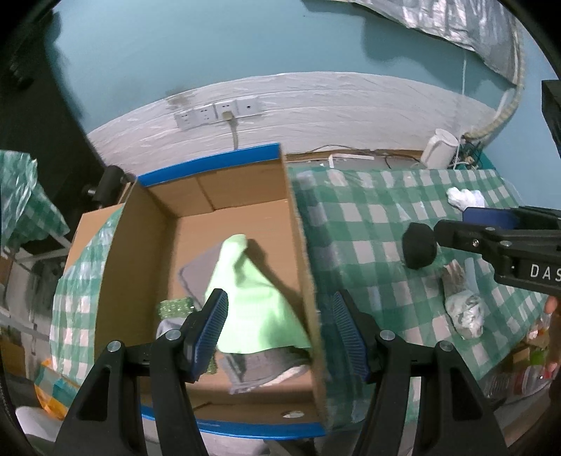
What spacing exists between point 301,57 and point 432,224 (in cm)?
66.2

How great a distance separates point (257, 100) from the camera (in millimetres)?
688

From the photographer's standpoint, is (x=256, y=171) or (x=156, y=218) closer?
(x=256, y=171)

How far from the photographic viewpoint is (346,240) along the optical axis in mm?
292

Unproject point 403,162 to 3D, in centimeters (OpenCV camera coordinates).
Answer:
(61.7, -36.5, 89.8)

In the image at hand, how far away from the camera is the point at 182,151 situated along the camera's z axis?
0.849 meters

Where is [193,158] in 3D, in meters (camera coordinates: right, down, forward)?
(-0.396, -0.360, 0.888)

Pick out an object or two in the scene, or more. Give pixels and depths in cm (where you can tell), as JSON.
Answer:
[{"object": "green cloth", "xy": [252, 301], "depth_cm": 21.0}, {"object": "box", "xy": [298, 245]}]

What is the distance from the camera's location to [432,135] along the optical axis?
2.601 ft

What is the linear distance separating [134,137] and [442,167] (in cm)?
138.5

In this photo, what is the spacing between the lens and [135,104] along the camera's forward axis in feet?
1.951

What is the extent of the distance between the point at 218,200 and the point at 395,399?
33.9cm

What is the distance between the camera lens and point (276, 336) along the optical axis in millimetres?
193

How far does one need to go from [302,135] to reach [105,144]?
0.941 meters

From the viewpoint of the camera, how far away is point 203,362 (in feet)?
0.236

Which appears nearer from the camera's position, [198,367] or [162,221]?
[198,367]

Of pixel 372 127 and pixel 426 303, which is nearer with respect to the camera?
pixel 426 303

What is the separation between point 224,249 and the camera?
25.5cm
